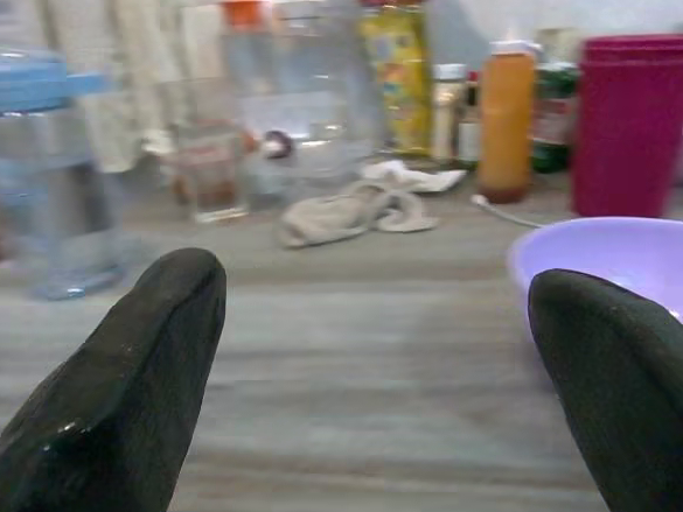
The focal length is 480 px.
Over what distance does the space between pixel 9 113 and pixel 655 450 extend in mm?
396

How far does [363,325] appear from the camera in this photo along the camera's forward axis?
1.069ft

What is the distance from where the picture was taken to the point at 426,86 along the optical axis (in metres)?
0.67

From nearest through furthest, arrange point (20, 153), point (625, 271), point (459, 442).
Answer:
1. point (459, 442)
2. point (625, 271)
3. point (20, 153)

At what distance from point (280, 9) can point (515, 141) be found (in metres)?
0.42

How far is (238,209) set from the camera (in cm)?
53.9

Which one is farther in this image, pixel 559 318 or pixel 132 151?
pixel 132 151

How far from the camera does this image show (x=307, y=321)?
0.34 m

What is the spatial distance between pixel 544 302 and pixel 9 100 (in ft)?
1.20

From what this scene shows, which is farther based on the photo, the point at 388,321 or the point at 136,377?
the point at 388,321

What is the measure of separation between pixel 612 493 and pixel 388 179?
1.759ft

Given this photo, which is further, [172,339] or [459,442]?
[459,442]

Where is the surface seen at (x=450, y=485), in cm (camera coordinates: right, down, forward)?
(4.9, 10.4, 21.2)

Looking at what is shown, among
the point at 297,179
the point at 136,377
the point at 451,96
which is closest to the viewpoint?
the point at 136,377

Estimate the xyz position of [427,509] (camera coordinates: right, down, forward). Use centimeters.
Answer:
(3.7, 10.9, 20.4)

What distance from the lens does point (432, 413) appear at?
24.9 cm

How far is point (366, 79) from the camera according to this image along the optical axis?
2.296 ft

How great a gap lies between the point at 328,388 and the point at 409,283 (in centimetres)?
12.8

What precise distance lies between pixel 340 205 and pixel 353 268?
0.10 meters

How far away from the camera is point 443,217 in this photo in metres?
0.49

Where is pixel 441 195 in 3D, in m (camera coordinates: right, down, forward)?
(0.117, -0.071, 0.551)

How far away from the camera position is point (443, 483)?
8.41 inches

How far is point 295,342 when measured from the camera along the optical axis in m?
0.32
